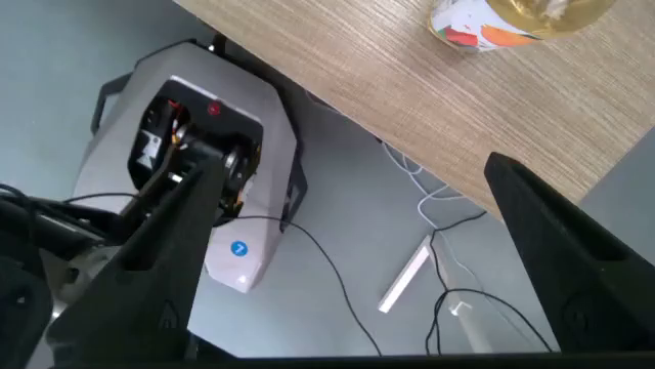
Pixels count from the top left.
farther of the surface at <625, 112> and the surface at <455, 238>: The surface at <455, 238>.
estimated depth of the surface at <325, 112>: 1049 millimetres.
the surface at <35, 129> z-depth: 1091 millimetres.
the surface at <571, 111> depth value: 300 millimetres.
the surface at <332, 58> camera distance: 296 millimetres.
